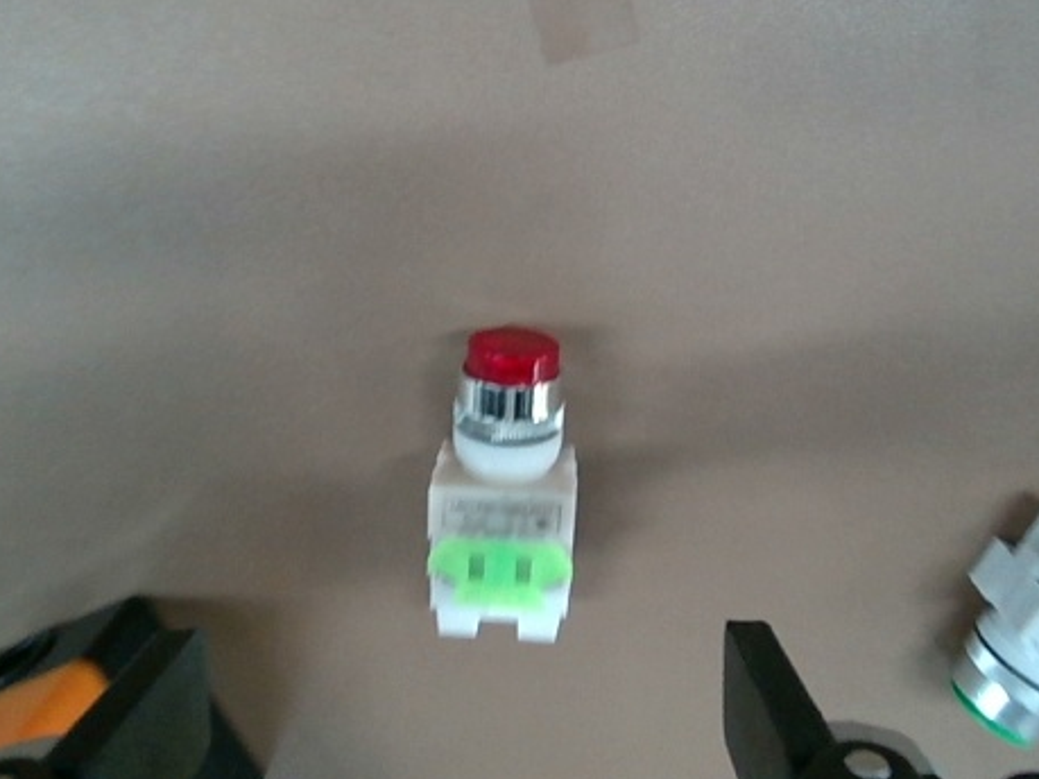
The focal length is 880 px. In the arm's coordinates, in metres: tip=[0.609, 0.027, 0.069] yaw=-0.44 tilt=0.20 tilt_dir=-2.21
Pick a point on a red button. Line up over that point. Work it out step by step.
Red button: at (505, 488)
Going straight down, the gripper lands at: (491, 506)
Offset right in the picture ≈ 0.004 m
Offset up in the picture ≈ 0.004 m
Picture right, in the arm's axes = (cos(yaw), sin(yaw)) = (cos(-0.44), sin(-0.44)) = (0.905, -0.426)
Picture up, in the arm's axes = (-sin(yaw), cos(yaw)) = (0.426, 0.905)
Move = offset right × picture right + offset up × picture up = 0.004 × (0.905, -0.426) + 0.004 × (0.426, 0.905) = (0.005, 0.002) m
Goal = tip + move = (0.609, 0.027) + (0.005, 0.002) = (0.614, 0.029) m
Length of the move = √(0.005² + 0.002²) = 0.005 m
Already lined up (within 0.02 m)? 0.005 < 0.02, so yes
